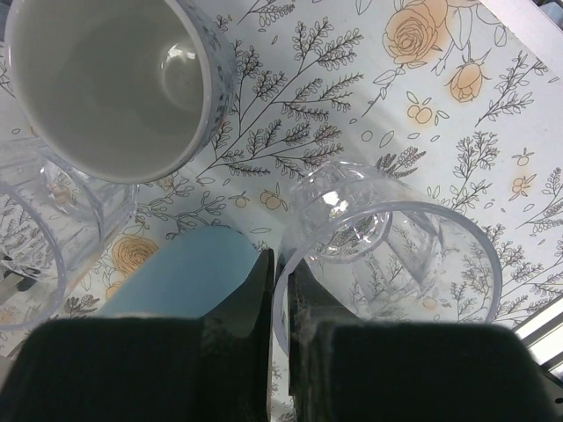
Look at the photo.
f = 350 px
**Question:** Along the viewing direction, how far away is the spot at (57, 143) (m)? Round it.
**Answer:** 0.12

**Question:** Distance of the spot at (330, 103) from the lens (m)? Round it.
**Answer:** 0.19

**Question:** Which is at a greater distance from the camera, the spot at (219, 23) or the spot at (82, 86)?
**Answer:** spot at (219, 23)

